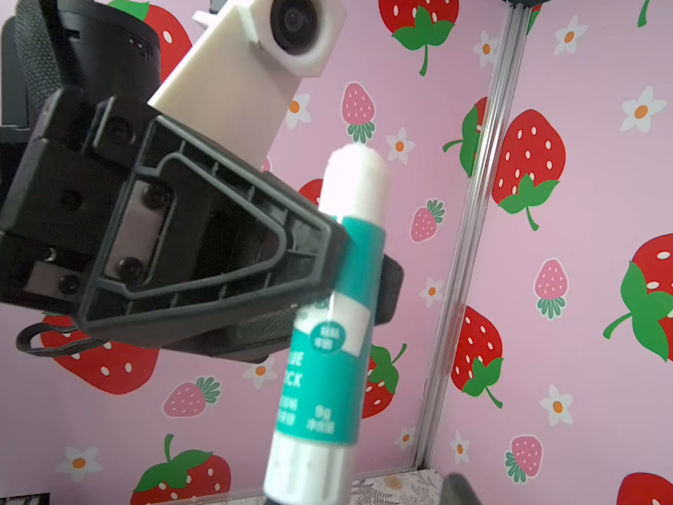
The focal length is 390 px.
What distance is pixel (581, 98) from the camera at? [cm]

67.2 centimetres

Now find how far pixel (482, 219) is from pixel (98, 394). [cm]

78.8 centimetres

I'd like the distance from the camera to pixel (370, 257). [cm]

10.6 centimetres

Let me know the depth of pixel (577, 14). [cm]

70.2 centimetres

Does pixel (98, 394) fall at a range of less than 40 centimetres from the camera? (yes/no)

No

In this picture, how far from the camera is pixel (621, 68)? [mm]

613 millimetres

